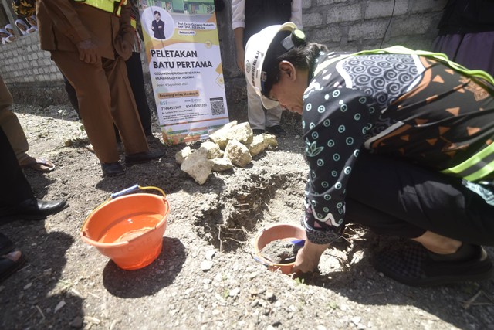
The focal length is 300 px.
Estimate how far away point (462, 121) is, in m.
0.875
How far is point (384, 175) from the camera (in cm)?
97.7
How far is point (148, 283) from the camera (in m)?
1.086
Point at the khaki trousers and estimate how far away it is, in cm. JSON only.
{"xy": [104, 103], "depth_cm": 159.7}
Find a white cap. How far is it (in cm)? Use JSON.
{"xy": [259, 58], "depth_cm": 104.4}
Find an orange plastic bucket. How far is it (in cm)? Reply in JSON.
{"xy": [129, 229], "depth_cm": 125.9}
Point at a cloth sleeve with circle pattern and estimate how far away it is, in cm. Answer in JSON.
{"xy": [332, 153], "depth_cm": 89.4}
